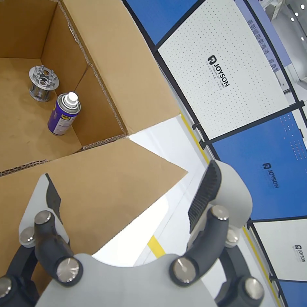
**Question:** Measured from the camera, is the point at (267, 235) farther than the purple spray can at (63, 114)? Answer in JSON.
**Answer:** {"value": true}

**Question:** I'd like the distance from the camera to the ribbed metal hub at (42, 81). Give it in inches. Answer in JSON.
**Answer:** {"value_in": 11.5}

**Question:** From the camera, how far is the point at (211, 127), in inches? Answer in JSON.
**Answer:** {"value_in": 93.9}

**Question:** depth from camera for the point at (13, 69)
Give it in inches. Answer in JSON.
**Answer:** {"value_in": 11.8}

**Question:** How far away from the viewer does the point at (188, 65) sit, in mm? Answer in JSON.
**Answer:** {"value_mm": 2182}

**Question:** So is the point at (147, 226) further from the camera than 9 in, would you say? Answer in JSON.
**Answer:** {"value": true}

